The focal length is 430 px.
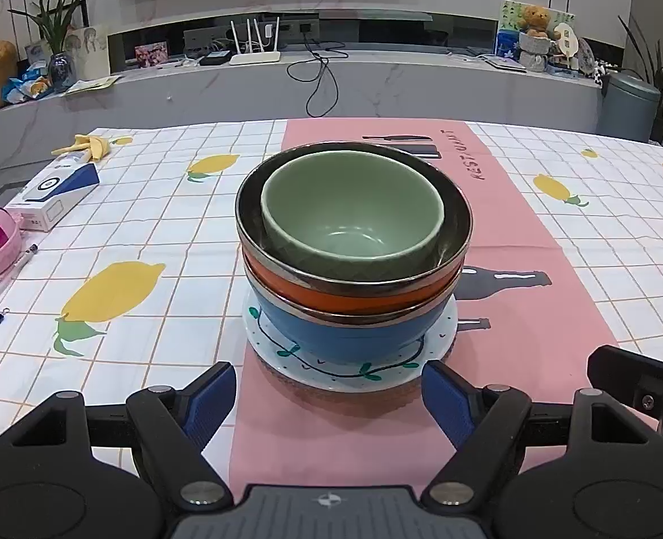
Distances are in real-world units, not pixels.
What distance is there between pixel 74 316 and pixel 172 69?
150.6cm

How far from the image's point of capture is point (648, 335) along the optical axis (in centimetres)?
28.5

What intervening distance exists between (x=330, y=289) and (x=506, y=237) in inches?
10.86

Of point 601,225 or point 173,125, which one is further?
point 173,125

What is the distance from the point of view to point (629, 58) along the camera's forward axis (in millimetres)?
1526

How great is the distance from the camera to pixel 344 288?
0.593 ft

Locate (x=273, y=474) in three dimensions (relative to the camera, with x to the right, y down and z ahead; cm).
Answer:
(-3.2, 11.5, 21.7)

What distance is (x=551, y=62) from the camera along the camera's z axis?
59.22 inches

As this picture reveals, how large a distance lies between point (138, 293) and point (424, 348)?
236 mm

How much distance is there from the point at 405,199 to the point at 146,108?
1.60m

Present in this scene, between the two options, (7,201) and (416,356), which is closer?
(416,356)

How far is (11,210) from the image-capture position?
1.317 feet

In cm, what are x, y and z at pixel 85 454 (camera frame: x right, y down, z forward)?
(-4.5, 3.4, 6.3)

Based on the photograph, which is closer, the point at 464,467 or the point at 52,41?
the point at 464,467

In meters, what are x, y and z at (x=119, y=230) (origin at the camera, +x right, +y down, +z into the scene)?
(-0.223, -0.041, 0.407)

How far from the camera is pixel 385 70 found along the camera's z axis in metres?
1.45

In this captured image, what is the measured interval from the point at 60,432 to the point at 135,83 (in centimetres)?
171.0

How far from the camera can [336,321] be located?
0.632 feet

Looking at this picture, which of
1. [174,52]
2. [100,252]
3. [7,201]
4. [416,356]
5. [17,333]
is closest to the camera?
[416,356]

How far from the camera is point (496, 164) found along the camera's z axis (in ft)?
1.70

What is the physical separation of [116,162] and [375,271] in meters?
0.51

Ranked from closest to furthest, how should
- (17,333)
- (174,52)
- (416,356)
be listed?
(416,356)
(17,333)
(174,52)

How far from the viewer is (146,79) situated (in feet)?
4.68
